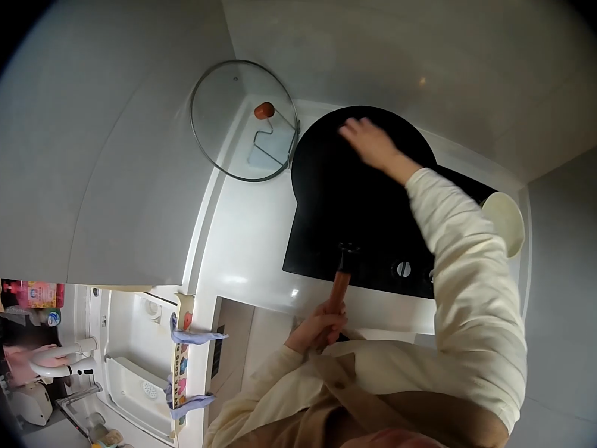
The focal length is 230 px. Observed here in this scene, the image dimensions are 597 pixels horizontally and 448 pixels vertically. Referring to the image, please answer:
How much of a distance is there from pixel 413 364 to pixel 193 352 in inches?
22.02

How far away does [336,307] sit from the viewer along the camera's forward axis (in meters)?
0.43

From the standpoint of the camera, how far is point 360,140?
0.41 metres

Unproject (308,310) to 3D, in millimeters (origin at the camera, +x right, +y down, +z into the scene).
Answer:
(23, 208, 523)

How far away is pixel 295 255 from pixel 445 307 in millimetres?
371

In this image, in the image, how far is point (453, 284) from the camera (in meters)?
0.26

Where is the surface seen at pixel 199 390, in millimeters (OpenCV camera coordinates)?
(-293, 464, 482)

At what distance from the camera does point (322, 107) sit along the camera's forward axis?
2.134ft

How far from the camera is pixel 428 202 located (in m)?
0.33

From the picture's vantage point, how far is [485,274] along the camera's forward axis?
21.4 cm

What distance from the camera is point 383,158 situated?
386 millimetres

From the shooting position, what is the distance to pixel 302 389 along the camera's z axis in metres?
0.28

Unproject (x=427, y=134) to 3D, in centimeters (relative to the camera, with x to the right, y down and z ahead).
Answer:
(38.5, -27.8, 57.8)

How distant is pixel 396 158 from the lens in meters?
0.38

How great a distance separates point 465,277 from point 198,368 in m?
0.66
